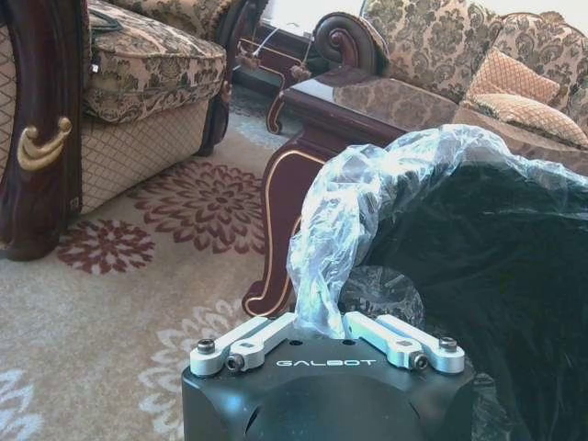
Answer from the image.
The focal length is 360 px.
Prompt: Depth reading at the spot at (210, 91)? Roughly is fine. Answer in a sentence.
Response: It's roughly 4 feet from the lens.

Prompt: Checking: how far is the spot at (427, 53) from the spot at (525, 85)? Roughly is fine. Tell me briefly.
Response: About 2 feet.

Prompt: I need to know: is the spot at (70, 179) nearer the camera than the spot at (427, 53) is? Yes or no?
Response: Yes.

Prompt: From this vantage point, how far off is the spot at (212, 121)? Roughly is fine. Tell me briefly.
Response: Roughly 5 feet.

Prompt: Find the depth of the spot at (251, 45). Roughly is fine. Answer in a sentence.
Response: The spot at (251, 45) sits about 6 feet away.

Prompt: depth from camera for the spot at (525, 85)
Roughly is fine. Tell me briefly.
Response: 6 feet.

